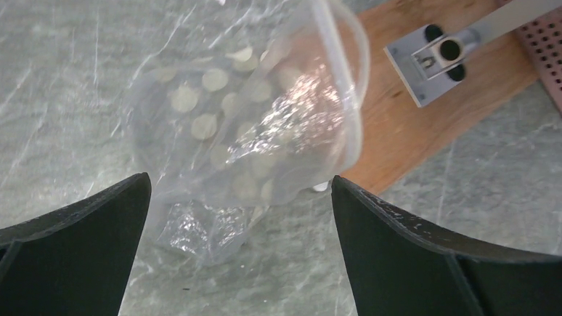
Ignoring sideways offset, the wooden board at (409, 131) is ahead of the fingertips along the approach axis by 20 cm.
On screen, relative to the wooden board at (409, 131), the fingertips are lower.
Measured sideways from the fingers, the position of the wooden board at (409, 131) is 21 cm right.
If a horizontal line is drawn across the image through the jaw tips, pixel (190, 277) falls below it.
